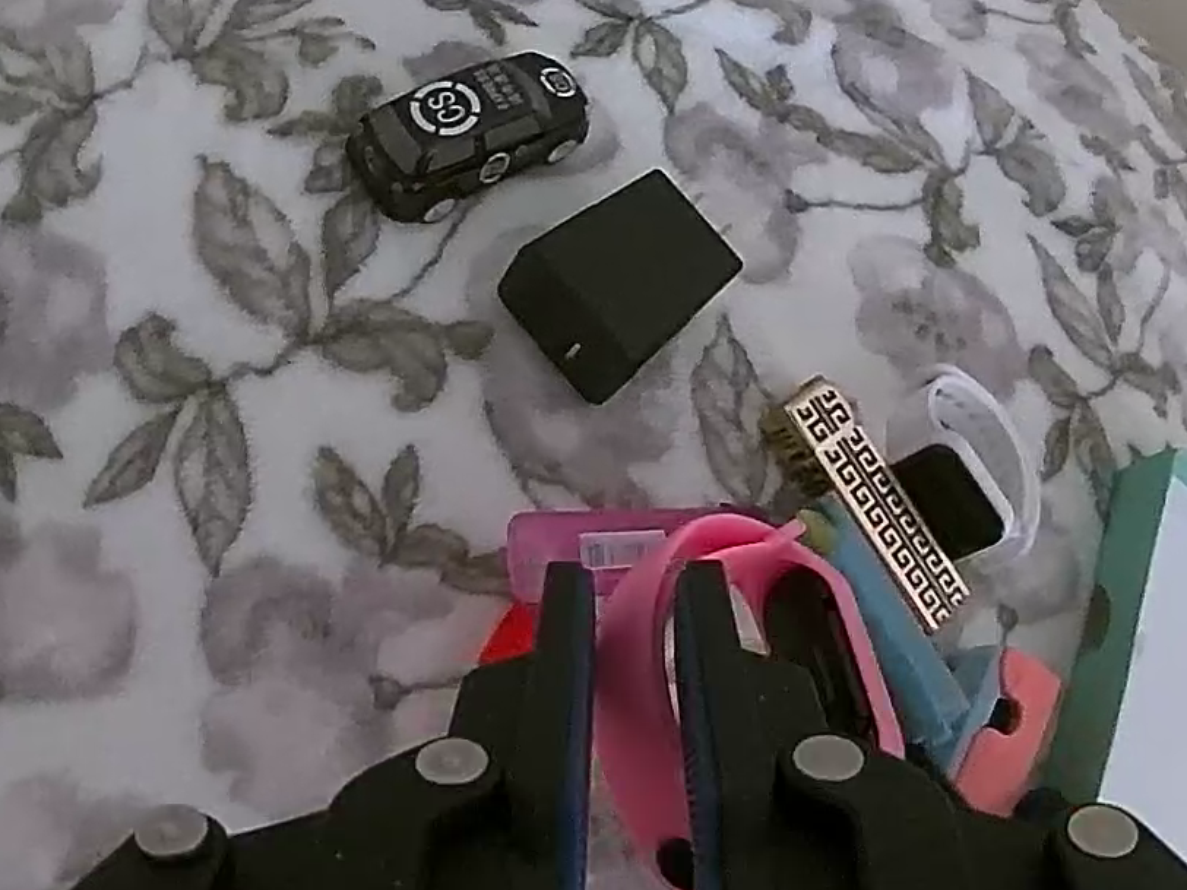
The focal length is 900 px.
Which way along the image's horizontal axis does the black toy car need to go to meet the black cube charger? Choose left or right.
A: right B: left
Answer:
A: right
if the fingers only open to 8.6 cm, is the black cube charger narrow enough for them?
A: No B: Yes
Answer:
B: Yes
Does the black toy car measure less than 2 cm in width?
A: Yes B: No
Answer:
B: No
